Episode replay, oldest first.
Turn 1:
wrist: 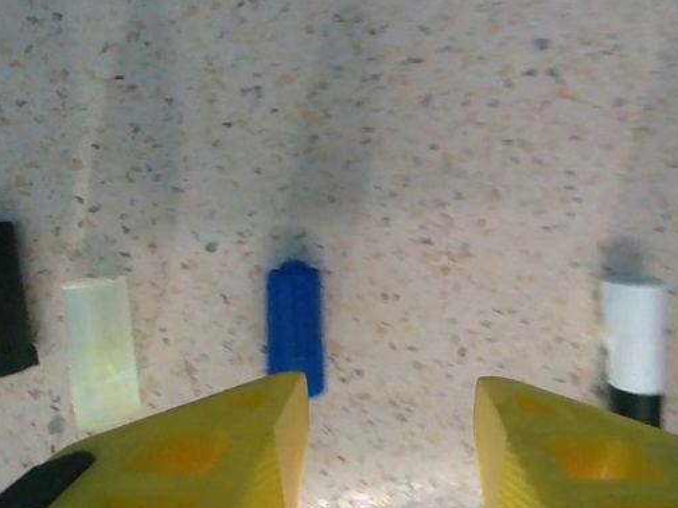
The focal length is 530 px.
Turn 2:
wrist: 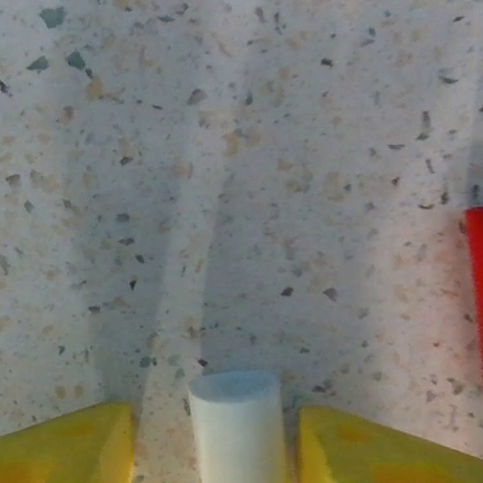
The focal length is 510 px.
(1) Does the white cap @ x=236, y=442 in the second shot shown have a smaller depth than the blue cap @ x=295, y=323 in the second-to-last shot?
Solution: yes
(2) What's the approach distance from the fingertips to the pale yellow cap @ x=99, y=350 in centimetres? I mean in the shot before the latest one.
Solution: about 3.9 cm
